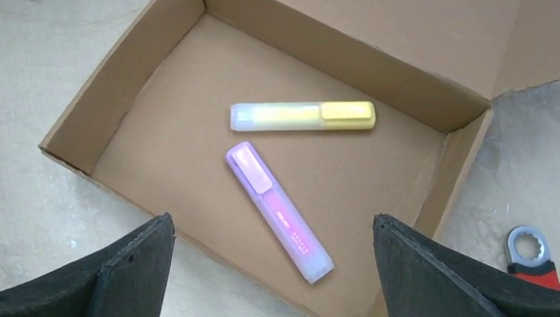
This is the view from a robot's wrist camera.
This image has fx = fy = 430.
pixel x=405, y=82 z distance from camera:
326 millimeters
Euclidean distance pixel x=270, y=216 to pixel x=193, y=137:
93 millimeters
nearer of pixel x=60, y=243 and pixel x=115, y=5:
pixel x=60, y=243
